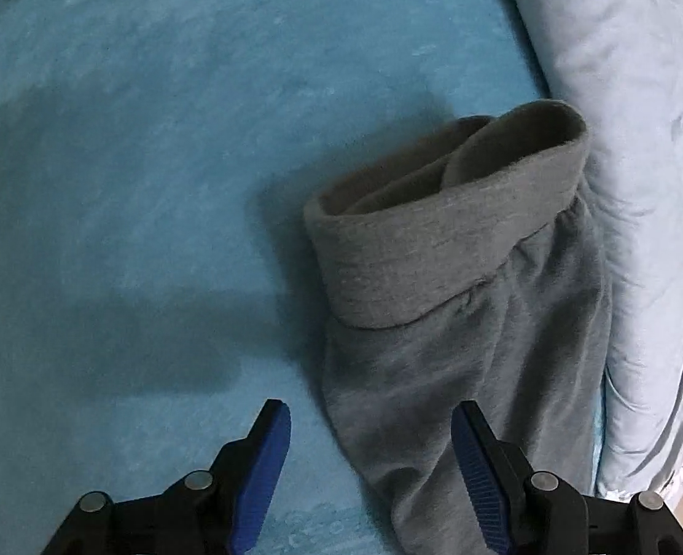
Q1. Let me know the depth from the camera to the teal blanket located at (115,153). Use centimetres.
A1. 11.0

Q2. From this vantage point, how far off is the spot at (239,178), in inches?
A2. 5.2

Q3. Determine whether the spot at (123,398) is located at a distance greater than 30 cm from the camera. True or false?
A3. False.

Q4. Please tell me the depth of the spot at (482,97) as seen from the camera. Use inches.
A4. 7.0

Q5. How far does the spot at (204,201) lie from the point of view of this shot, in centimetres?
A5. 12.8

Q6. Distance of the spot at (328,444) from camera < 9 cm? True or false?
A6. False.

